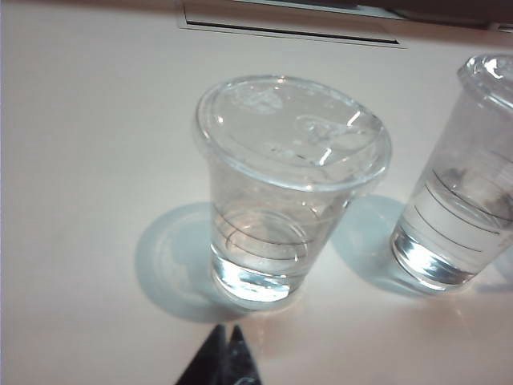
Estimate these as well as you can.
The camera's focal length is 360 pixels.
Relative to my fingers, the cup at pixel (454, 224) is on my right.
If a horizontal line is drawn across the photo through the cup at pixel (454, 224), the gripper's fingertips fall below it.
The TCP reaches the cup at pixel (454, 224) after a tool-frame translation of 12.9 cm to the right, 5.0 cm down and 12.9 cm forward.
